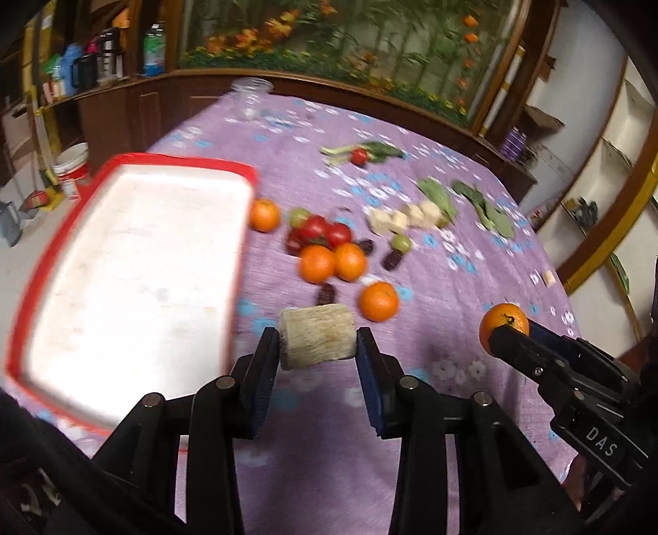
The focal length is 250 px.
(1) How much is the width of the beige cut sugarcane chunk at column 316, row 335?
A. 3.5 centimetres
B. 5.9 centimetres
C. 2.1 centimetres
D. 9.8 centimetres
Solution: A
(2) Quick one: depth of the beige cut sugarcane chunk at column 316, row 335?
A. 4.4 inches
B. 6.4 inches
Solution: A
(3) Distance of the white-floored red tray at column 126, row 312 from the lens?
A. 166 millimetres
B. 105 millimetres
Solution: A
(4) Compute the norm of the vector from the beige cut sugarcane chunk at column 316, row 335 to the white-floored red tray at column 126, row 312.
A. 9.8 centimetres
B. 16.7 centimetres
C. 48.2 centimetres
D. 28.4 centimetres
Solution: B
